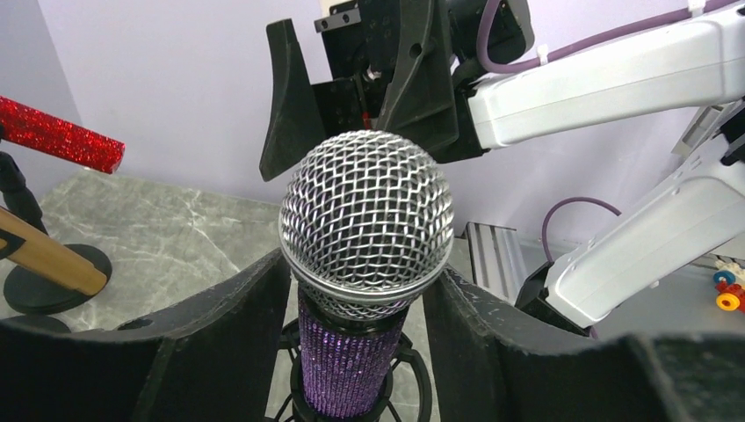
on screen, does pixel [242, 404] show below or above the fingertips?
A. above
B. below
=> B.
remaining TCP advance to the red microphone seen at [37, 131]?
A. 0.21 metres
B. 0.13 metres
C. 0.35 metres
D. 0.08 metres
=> A.
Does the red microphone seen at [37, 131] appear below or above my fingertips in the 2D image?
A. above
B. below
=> A.
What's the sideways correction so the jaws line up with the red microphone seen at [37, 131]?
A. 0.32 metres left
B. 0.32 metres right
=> A.
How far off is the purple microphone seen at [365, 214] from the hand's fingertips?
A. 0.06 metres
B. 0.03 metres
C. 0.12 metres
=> A.
